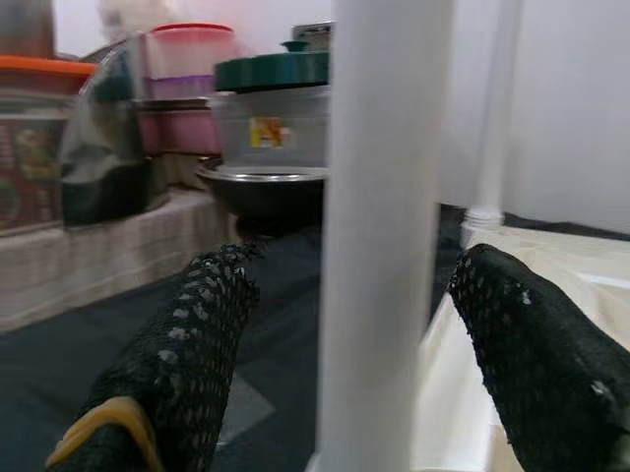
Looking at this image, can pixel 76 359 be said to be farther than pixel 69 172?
No

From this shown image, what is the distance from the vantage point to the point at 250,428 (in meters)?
0.239

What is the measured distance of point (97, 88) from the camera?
632 millimetres

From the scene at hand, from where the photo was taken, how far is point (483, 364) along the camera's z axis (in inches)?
3.16

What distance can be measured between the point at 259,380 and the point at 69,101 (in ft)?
1.815

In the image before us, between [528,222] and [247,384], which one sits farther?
[528,222]

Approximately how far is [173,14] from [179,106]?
306mm

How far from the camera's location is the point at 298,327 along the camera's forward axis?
1.128 ft

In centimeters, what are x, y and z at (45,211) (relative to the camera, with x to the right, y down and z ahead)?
(-40.9, -2.8, 59.0)

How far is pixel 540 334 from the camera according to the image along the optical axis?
0.065m

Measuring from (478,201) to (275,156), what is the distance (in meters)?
0.321

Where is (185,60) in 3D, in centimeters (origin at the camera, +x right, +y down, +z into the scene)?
(-27.6, -35.4, 82.1)

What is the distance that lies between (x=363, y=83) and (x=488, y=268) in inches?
2.17

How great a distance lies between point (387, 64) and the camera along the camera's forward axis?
0.099 meters

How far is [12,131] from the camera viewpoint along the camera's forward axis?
1.786 ft

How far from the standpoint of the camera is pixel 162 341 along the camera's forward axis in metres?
0.062

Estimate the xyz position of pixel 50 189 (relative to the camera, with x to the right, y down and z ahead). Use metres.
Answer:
(-0.402, -0.062, 0.590)

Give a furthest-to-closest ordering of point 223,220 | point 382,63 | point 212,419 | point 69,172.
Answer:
point 223,220, point 69,172, point 382,63, point 212,419

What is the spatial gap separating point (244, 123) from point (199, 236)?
0.837 ft

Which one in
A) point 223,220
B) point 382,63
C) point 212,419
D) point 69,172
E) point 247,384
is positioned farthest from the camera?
point 223,220

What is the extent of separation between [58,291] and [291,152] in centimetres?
41.7

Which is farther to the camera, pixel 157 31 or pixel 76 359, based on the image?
pixel 157 31

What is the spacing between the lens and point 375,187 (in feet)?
0.337
